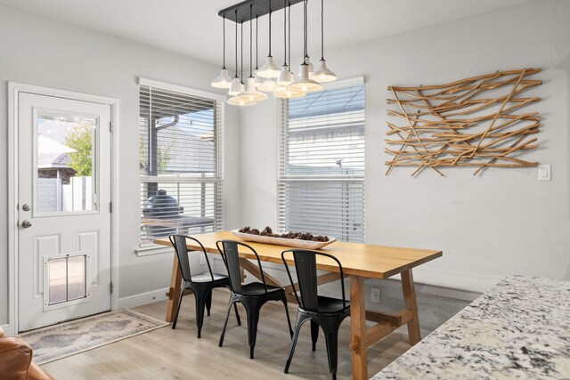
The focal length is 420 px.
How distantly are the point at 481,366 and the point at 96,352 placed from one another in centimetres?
304

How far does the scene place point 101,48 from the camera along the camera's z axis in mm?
3918

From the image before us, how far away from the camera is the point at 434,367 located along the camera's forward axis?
0.68m

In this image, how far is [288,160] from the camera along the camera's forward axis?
482 cm

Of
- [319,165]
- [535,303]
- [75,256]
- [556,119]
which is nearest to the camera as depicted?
[535,303]

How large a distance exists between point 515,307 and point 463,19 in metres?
3.17

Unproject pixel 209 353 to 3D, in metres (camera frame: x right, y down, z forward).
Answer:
(-0.54, 1.18, 3.05)

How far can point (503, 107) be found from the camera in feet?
10.8

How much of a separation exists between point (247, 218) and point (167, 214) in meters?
1.03

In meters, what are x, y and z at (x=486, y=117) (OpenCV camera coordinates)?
(1.60, -0.58, 3.36)

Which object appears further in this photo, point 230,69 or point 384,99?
point 230,69

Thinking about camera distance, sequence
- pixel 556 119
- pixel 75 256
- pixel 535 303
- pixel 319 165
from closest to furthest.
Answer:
pixel 535 303 < pixel 556 119 < pixel 75 256 < pixel 319 165

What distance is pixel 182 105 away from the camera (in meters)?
4.65

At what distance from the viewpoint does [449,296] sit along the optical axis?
3.21 meters

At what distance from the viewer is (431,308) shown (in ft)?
10.9

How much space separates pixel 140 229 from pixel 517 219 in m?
3.39

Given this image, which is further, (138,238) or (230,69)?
(230,69)

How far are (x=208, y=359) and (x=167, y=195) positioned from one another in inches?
81.1

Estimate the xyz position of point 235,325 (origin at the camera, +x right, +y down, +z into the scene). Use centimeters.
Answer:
(-43, 116, 365)

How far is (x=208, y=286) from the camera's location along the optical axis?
3.41 metres

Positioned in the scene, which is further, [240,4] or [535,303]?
[240,4]

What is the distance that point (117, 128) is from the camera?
13.2 feet

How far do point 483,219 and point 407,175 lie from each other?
2.39 feet
